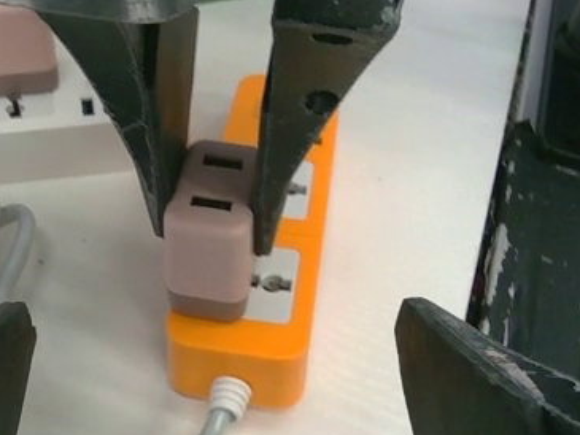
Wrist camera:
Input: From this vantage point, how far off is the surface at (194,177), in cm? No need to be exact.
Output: 21 cm
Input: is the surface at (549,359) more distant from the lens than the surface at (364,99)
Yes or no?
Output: no
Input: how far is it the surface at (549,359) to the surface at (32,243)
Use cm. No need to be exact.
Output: 22 cm
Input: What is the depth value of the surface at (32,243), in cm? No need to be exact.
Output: 28 cm
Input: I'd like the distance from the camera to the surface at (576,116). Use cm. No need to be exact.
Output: 37 cm
